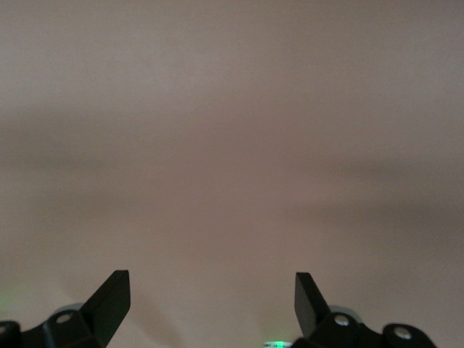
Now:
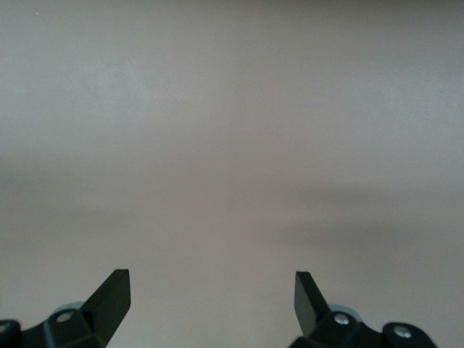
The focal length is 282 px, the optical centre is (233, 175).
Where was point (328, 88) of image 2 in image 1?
[394, 36]
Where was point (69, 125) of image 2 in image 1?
[125, 93]
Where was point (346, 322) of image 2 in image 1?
on the gripper
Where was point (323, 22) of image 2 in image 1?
out of view
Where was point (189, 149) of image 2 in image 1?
[243, 112]
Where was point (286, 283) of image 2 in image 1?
[343, 245]
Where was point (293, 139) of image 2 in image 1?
[353, 96]
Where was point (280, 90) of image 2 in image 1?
[339, 42]
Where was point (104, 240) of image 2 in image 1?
[163, 205]
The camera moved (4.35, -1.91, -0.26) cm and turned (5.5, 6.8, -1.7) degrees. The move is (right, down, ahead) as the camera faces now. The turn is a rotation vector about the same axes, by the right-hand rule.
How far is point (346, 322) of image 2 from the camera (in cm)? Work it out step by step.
In image 1: it moves with the camera, so can't triangulate
Depth by eye: about 10.1 cm
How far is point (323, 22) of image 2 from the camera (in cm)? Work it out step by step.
In image 1: out of view, so can't triangulate
Depth by eye: about 50.4 cm
